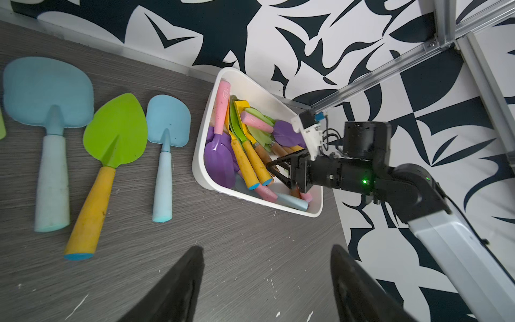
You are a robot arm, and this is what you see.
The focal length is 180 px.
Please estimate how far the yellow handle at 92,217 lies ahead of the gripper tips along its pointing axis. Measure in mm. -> 94 mm
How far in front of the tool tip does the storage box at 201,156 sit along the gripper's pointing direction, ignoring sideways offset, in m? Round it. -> 0.18 m
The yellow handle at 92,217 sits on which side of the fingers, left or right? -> Left
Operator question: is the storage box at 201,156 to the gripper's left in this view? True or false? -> True
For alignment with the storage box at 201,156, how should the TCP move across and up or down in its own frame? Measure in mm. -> Left 94 mm; down 38 mm
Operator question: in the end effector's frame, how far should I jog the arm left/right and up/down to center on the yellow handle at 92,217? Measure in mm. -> Left 199 mm; down 68 mm
